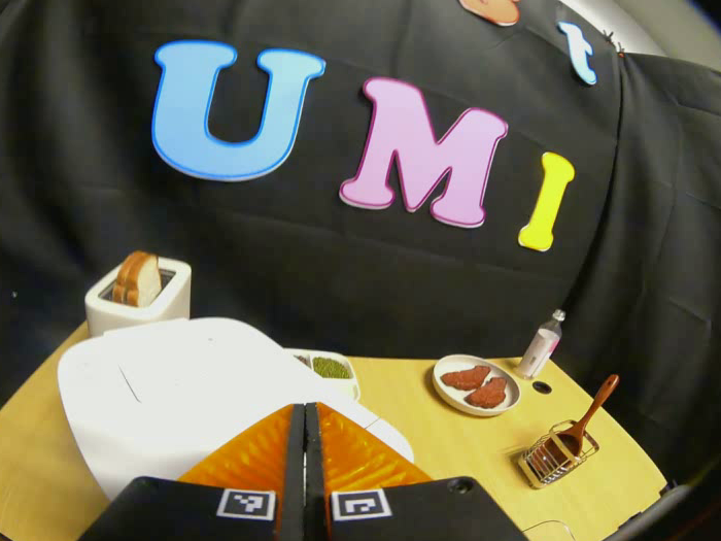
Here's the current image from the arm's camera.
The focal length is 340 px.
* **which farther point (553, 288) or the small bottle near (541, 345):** Point (553, 288)
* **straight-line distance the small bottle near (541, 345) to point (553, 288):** 0.343 m
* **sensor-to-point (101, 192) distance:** 0.457 m
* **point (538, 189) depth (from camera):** 0.764 m
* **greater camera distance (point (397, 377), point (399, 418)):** Point (397, 377)
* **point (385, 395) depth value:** 0.590 m
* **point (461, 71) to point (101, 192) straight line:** 0.798 m
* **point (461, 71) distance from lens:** 0.577 m
